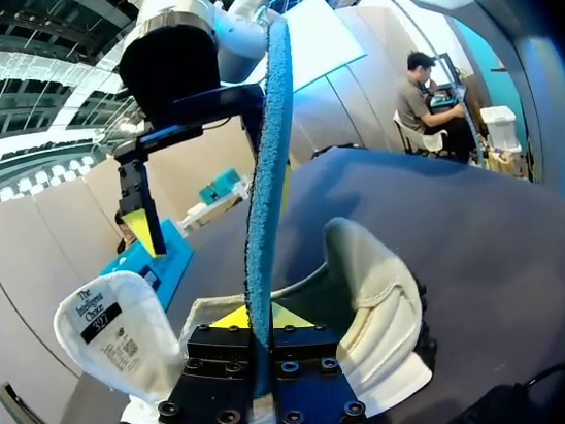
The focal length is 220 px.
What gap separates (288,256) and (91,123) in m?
6.897

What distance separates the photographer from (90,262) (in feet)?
4.656

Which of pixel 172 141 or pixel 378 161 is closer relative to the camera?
pixel 172 141

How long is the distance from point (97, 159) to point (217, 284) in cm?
695.0

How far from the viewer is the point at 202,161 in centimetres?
224.3

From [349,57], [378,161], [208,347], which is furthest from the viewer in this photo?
[349,57]

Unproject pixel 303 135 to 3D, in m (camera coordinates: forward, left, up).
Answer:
(2.067, -0.218, 0.755)

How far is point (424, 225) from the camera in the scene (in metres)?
0.233

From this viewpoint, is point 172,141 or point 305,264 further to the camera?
point 305,264

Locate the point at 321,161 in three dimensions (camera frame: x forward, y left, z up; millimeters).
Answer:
(822, -151, 195)

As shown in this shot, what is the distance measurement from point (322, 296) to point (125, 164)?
6.88 inches

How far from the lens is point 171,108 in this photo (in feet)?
0.458

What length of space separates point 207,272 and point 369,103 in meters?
1.979

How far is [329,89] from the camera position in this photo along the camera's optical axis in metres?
1.829

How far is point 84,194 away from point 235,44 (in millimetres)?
2486

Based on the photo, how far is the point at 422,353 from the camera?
0.343 feet

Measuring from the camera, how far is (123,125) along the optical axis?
4.708 metres

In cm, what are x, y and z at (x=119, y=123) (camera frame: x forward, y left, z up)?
(461.1, 463.1, 266.1)

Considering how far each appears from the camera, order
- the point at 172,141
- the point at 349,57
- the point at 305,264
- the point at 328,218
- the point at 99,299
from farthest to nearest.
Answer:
the point at 349,57
the point at 328,218
the point at 305,264
the point at 172,141
the point at 99,299

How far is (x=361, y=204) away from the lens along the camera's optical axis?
0.366 m

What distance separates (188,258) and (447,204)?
2.110ft

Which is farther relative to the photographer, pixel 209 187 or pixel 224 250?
pixel 209 187

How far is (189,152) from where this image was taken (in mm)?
2212
